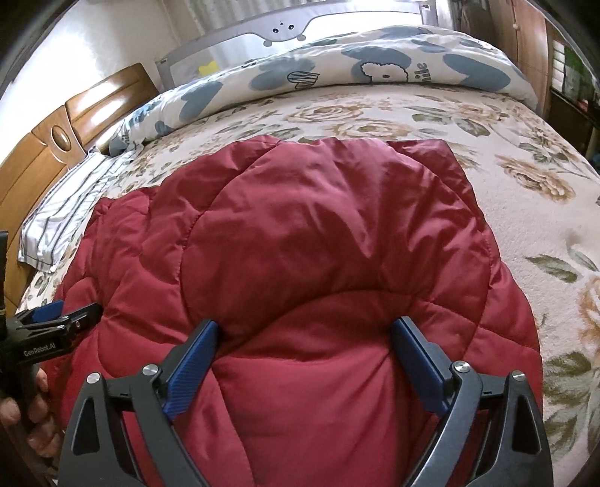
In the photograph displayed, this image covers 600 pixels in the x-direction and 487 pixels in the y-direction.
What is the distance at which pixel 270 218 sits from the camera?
0.12 meters

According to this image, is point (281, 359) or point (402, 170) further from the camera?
point (402, 170)

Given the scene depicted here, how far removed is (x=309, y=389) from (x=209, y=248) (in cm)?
8.8

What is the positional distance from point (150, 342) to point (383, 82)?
808 millimetres

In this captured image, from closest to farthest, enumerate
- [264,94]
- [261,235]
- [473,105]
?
[261,235] → [473,105] → [264,94]

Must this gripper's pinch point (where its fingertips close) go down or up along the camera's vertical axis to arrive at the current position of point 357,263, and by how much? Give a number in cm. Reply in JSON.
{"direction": "up", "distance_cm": 3.3}

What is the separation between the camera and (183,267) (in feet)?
0.40

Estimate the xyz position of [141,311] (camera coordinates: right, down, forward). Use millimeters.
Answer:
(-97, 33, 110)

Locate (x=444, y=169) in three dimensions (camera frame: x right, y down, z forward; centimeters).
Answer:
(10.1, -6.3, 13.5)

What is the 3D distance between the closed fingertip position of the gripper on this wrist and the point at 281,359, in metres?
0.03

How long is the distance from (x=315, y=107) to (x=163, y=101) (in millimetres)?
776

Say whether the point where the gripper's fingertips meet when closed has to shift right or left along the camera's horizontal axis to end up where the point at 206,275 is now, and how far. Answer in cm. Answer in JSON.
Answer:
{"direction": "left", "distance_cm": 5.4}

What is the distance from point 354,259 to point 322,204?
3.2 centimetres

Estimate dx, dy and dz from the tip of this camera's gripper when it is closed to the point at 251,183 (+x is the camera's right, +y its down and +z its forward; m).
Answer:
(-0.033, -0.081, 0.002)

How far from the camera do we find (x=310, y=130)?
0.39 meters

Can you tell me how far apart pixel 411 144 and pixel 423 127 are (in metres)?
0.26

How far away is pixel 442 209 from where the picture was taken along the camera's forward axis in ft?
0.39

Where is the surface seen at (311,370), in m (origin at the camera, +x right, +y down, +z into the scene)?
(0.003, 0.051, 0.094)

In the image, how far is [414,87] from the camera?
486mm

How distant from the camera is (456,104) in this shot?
0.39 m

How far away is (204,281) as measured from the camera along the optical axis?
11.5cm

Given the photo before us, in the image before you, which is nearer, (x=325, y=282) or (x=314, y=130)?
(x=325, y=282)

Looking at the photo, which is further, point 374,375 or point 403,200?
point 403,200

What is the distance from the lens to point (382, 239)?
0.370 feet

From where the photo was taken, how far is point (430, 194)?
121mm

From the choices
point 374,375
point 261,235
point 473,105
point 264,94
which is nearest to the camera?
point 374,375

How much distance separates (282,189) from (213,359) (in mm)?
98
